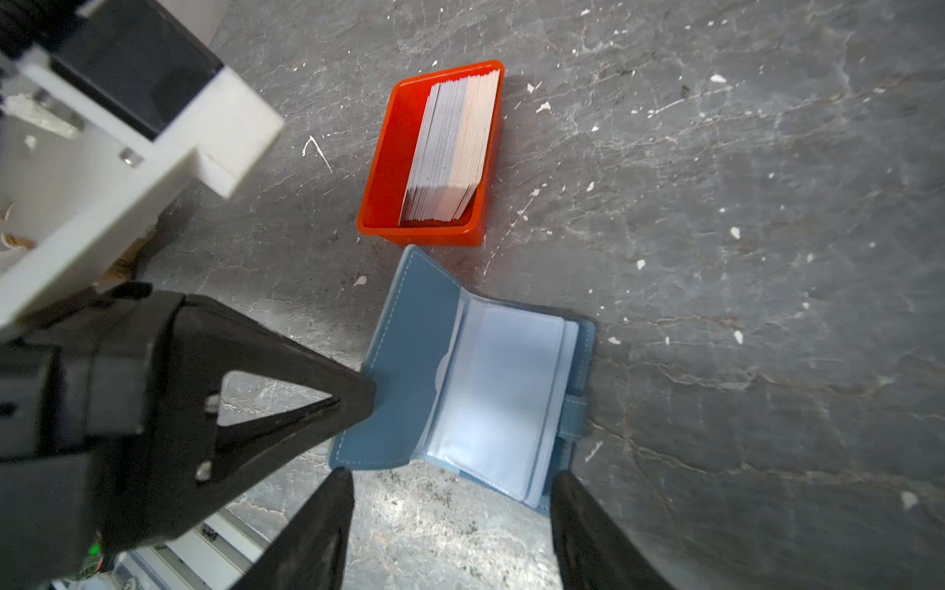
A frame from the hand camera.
Prompt: Horizontally, is the gripper to the left or right of the orange tray at x=380, y=168 in the frame?
Options: left | right
Response: right

Prompt: Which sideways direction is toward the card holder at x=408, y=358 for the gripper, left or right?
Options: left | right
Response: left

Prompt: If the card holder at x=408, y=358 is the reference, is the orange tray at x=380, y=168 farther from the camera or closer?
Options: farther | closer
Response: farther

